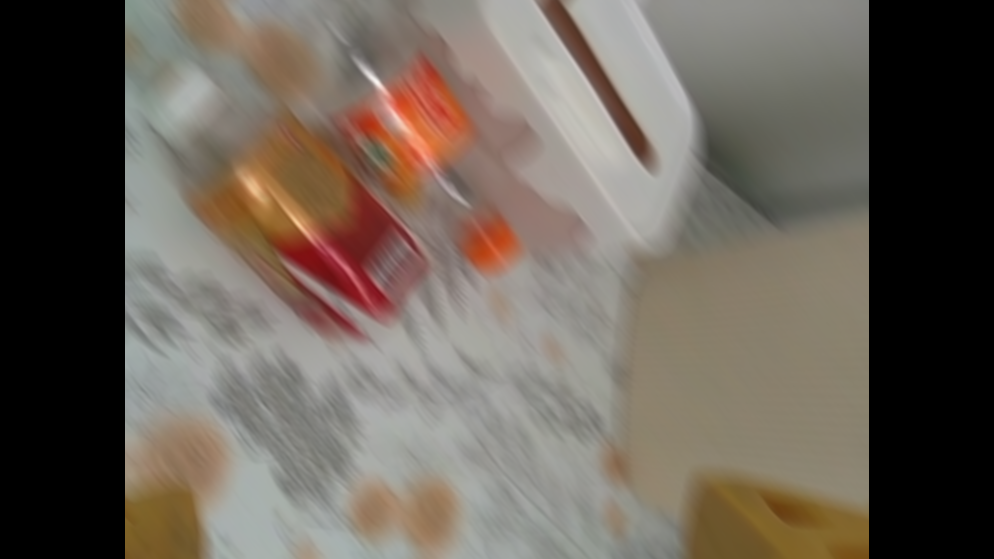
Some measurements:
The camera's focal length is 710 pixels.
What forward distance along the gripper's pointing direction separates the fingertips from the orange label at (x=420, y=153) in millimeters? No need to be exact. roughly 256 mm
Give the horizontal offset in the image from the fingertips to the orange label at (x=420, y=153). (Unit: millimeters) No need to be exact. 9 mm left
